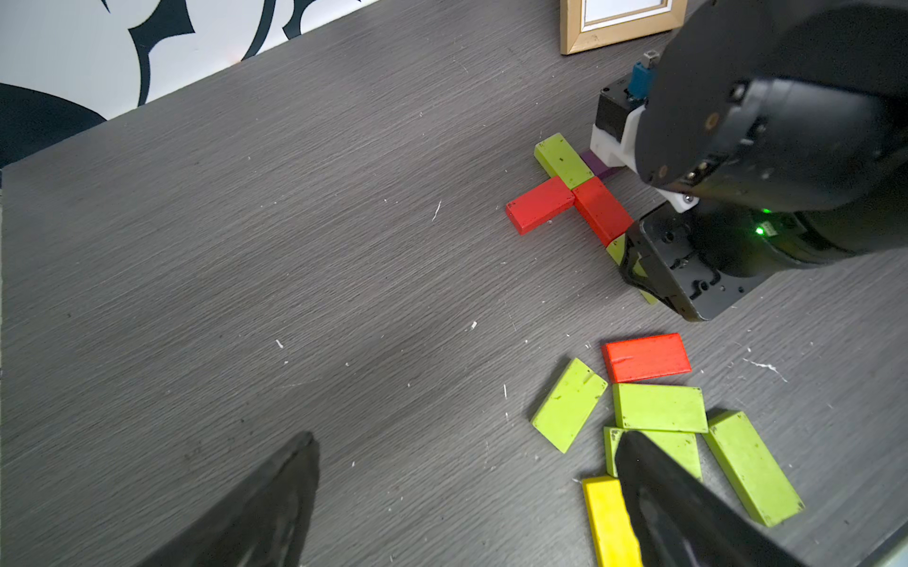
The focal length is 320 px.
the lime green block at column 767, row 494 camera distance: 21.2 centimeters
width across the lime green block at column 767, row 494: 3.3 centimeters
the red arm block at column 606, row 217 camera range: 28.8 centimeters
